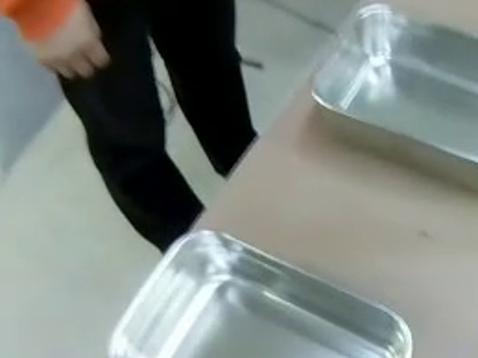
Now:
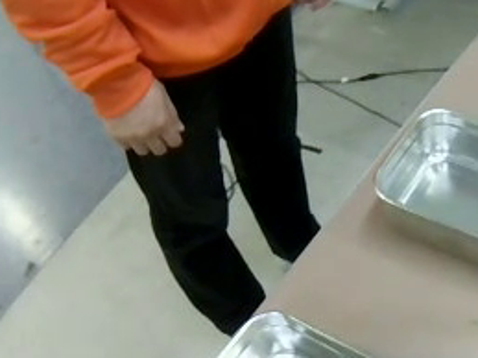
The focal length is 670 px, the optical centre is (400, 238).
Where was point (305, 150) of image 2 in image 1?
[245, 64]
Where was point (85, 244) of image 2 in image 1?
[26, 174]
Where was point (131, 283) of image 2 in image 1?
[75, 211]
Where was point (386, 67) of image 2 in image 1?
out of view
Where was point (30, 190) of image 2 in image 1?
out of view
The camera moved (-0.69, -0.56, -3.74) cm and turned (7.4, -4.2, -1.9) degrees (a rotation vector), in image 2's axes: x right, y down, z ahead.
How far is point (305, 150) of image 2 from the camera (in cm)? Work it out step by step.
Same point in image 1: (245, 64)
Lens distortion: too large to triangulate
Depth ≈ 193.0 cm
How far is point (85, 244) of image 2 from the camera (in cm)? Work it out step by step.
Same point in image 1: (26, 174)
Lens distortion: too large to triangulate
Depth ≈ 175.9 cm
